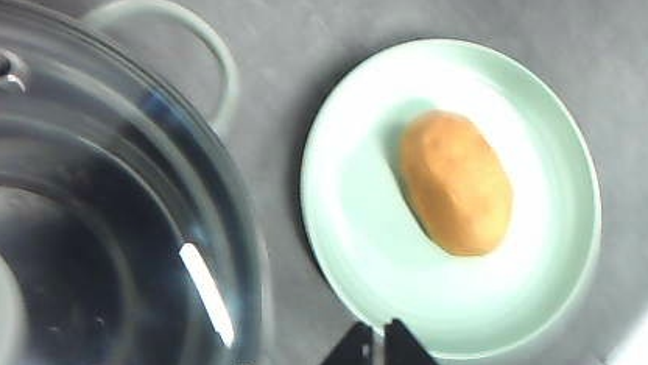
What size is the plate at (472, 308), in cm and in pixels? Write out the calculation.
Physical size ≈ 20.6 cm
Edge pixels: (336, 86), (561, 311)
Apparent size = √((561 - 336)² + (311 - 86)²) = 318 px
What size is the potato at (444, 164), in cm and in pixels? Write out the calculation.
Physical size ≈ 9.3 cm
Edge pixels: (420, 118), (490, 250)
Apparent size = √((490 - 420)² + (250 - 118)²) = 149 px
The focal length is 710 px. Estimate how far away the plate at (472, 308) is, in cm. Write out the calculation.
Distance = focal length × physical size / apparent size = 710 × 20.6 / 318 = 46.0 cm
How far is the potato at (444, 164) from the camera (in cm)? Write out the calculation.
Distance = focal length × physical size / apparent size = 710 × 9.3 / 149 = 44.3 cm
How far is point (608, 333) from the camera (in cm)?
48.9
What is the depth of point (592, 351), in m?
0.483
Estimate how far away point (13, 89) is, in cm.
28.2
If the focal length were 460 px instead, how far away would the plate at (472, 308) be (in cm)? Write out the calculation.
Distance = focal length × physical size / apparent size = 460 × 20.6 / 318 = 29.8 cm
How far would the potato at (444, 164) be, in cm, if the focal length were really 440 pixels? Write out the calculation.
Distance = focal length × physical size / apparent size = 440 × 9.3 / 149 = 27.5 cm
